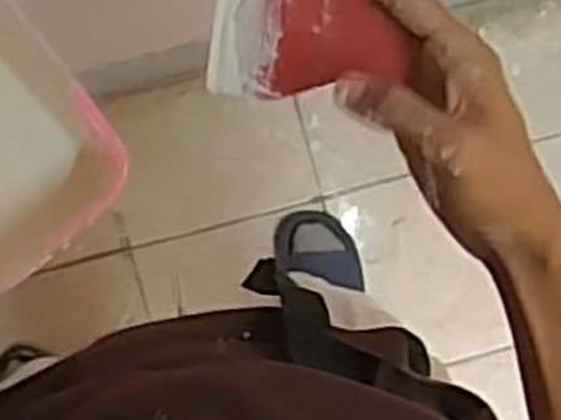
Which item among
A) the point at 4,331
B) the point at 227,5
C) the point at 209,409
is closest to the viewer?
the point at 209,409

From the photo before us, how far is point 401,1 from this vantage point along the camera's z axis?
1.558 feet

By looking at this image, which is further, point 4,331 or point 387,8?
point 4,331

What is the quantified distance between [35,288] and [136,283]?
15.6cm

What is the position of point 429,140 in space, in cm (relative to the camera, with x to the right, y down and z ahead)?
(6.5, -3.0, 44.3)

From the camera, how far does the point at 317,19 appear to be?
0.511 m

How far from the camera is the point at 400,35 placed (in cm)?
49.2

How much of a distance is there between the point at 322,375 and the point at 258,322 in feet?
0.312

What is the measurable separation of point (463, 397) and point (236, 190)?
0.962m

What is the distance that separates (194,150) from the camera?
1.490 metres

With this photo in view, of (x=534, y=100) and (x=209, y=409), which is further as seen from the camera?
(x=534, y=100)

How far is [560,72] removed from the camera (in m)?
1.536

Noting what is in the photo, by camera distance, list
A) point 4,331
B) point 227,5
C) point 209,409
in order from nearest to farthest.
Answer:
1. point 209,409
2. point 227,5
3. point 4,331

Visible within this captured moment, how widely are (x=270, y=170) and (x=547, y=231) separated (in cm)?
105.8

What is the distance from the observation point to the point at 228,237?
1496 mm

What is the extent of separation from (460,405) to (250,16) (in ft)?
0.771

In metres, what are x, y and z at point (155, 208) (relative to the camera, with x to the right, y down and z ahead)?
(-0.185, -0.003, 1.504)

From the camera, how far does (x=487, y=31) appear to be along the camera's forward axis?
1495mm

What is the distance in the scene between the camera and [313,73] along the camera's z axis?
515 millimetres

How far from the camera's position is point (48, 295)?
143.0 cm

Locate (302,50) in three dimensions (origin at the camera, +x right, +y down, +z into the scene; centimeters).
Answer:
(1.1, -8.1, 51.5)

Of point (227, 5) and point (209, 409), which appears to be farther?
point (227, 5)

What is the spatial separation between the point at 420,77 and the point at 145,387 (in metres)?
0.198
